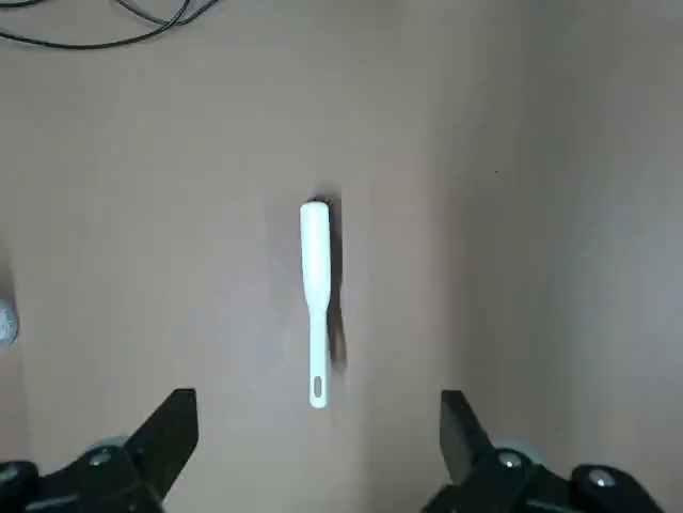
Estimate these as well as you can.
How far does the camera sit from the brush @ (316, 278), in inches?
22.2 in
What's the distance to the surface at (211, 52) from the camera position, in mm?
599 mm
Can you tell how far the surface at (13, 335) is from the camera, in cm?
65.6 cm
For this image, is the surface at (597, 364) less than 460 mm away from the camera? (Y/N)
N
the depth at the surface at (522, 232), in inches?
23.4 in
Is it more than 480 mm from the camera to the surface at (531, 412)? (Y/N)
Y
